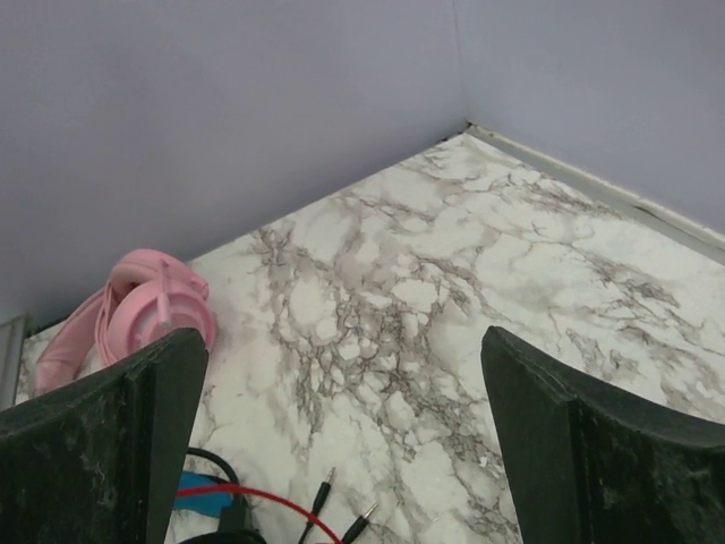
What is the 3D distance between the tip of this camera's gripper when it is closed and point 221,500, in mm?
287

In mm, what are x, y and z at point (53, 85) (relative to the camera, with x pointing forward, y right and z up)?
(561, -358, 216)

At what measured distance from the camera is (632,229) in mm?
533

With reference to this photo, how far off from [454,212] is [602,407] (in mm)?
561

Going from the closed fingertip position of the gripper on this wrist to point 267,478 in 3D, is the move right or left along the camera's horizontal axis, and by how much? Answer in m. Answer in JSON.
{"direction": "left", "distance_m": 0.073}

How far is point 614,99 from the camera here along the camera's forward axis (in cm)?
54.7

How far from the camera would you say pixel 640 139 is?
1.768ft

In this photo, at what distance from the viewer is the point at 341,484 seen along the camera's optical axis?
0.39m

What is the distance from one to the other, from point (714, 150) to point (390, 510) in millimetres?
444

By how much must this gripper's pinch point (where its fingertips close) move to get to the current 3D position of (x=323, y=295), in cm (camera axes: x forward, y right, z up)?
(42.1, -3.9, -0.7)

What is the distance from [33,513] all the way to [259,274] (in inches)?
22.30

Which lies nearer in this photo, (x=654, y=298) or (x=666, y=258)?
(x=654, y=298)

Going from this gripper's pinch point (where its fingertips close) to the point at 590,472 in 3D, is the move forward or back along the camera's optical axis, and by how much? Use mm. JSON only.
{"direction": "back", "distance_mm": 70}

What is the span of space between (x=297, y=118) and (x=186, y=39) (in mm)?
177

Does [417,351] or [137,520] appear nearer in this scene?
[137,520]

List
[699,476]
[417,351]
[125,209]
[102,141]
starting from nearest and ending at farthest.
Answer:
[699,476] < [417,351] < [102,141] < [125,209]

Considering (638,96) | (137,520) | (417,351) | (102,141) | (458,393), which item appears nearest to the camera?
(137,520)

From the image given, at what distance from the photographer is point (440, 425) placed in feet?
1.35

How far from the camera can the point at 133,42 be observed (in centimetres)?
57.4

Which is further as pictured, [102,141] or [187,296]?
[102,141]

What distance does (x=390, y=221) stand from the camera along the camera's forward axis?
0.65 metres

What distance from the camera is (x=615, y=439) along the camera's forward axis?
7.1 centimetres

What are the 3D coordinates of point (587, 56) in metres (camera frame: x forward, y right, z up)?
(0.551, 0.252, 0.242)

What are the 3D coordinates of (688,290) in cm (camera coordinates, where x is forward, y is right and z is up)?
(45.5, 30.2, -1.7)

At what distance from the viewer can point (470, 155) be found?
728 mm

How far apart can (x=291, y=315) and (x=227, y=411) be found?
13.0 centimetres
